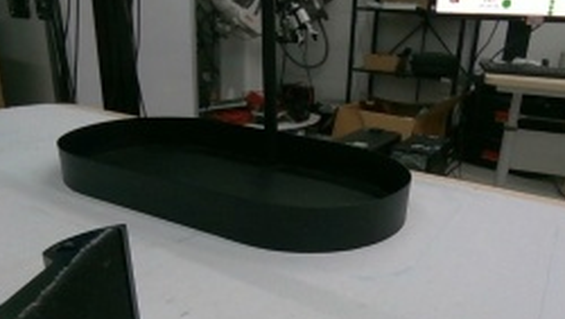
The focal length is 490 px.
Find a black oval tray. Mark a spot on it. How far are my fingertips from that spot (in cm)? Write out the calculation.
Where the fingertips would meet: pixel (355, 251), depth ≈ 11.2 cm
Black oval tray: pixel (315, 182), depth ≈ 41.9 cm
Ahead = object depth - fingertip depth = 41.9 - 11.2 = 30.7 cm
Right of the fingertips ≈ -1.0 cm
Down from the fingertips ≈ -4.1 cm
Straight-line distance = √(ahead² + right² + down²) = √(30.7² + (-1.0)² + (-4.1)²) = 31.0 cm
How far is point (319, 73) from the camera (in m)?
3.47
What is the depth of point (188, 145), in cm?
48.3
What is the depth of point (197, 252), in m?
0.29
